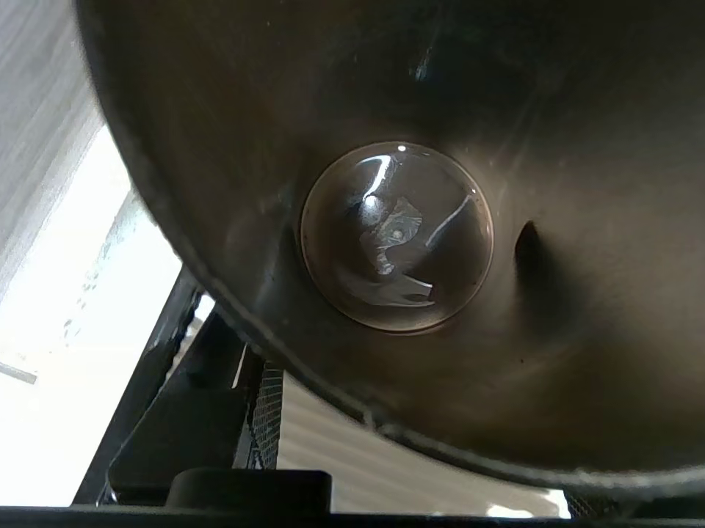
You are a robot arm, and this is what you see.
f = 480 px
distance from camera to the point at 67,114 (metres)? 0.156 m, roughly.
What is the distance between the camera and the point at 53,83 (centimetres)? 14.7 cm.
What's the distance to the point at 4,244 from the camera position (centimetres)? I'd estimate 15.1 cm.
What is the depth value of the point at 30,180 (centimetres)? The camera is 15.1 cm from the point at 30,180.
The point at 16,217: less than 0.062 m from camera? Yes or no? no
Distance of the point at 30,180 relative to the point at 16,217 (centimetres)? About 1.2 cm apart.
